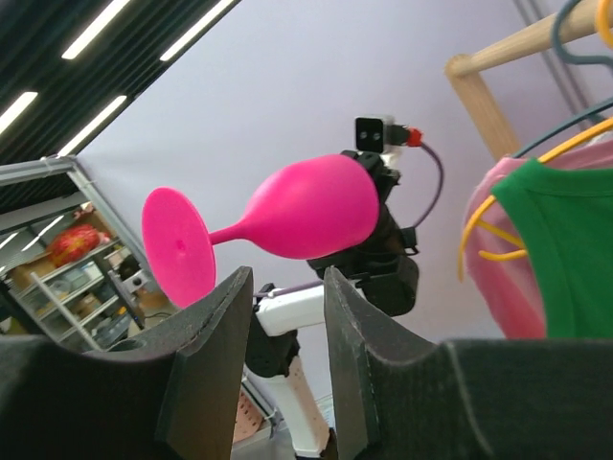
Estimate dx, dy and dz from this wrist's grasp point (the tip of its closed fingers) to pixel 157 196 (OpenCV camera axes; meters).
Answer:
(-0.082, -0.038, 0.077)

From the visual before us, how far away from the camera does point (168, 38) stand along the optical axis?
3.208 meters

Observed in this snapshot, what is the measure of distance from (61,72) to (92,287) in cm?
233.1

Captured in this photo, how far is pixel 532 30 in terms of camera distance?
355 mm

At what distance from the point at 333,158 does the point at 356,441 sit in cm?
24.9

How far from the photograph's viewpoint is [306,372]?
3.423ft

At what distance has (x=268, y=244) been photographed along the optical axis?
27.3cm

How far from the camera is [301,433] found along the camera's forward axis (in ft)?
2.202

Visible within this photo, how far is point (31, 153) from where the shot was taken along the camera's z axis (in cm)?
340.4

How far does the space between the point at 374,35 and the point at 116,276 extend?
0.818 m

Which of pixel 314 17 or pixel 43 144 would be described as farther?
pixel 43 144

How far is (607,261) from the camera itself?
29.7cm

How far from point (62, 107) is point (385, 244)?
3.513 metres

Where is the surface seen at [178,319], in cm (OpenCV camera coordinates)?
(-3.1, 2.2, 9.1)

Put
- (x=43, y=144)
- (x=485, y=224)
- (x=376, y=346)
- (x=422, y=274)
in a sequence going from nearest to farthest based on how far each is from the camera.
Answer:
(x=376, y=346)
(x=485, y=224)
(x=422, y=274)
(x=43, y=144)

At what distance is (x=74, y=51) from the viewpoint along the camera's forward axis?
251.7cm

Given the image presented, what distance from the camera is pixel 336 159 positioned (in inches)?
11.80

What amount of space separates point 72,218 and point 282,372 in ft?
14.910

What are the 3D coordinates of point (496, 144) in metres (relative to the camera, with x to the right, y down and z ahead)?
(0.358, -0.155, 0.687)

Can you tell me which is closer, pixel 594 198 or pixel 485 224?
pixel 594 198

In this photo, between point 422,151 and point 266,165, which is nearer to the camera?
point 422,151

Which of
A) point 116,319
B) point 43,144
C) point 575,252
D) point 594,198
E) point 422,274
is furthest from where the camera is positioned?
point 116,319

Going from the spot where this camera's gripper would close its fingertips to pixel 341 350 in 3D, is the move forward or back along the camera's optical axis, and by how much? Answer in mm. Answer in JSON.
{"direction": "back", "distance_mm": 59}

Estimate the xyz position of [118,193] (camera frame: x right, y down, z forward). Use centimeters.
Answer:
(-48.1, -8.9, 96.1)

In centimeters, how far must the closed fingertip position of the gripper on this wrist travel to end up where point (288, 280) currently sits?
81.2

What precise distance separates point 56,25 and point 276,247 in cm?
276.2

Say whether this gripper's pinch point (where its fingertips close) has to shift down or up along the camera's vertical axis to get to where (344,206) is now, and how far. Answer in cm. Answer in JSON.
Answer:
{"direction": "up", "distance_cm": 3.6}
